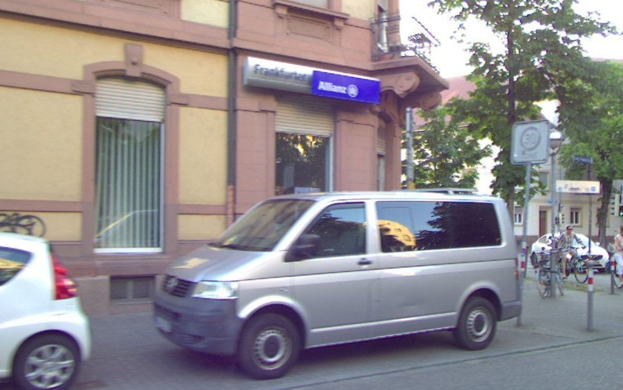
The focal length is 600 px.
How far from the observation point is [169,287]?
6.51m

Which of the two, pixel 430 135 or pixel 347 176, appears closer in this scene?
pixel 347 176

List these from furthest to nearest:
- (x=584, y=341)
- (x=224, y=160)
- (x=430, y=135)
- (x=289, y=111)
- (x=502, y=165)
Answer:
1. (x=430, y=135)
2. (x=502, y=165)
3. (x=289, y=111)
4. (x=224, y=160)
5. (x=584, y=341)

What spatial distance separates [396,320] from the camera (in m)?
7.17

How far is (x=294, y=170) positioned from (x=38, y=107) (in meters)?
8.48

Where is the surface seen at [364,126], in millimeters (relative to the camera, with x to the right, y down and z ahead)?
(1096, -1352, 12490)

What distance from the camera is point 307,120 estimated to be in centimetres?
1204

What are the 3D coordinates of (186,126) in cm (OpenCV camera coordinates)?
(-221, -116, 1064)

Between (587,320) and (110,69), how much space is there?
864 cm

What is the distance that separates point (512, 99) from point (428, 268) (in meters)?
11.1

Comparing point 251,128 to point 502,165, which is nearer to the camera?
point 251,128

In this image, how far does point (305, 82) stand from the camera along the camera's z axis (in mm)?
11351

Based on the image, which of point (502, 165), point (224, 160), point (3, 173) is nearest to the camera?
point (3, 173)

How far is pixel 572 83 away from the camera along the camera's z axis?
14.8m

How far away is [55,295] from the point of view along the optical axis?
5578mm

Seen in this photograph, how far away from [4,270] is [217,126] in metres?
5.90

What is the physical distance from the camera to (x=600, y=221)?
51.3 meters

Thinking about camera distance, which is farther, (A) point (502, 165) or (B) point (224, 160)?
(A) point (502, 165)

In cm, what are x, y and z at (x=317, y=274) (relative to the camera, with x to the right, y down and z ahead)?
(7, 83, 648)

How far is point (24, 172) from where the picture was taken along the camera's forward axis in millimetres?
9257

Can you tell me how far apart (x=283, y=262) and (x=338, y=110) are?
20.8 feet

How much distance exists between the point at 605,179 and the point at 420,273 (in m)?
49.9

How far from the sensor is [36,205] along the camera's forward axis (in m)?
9.30
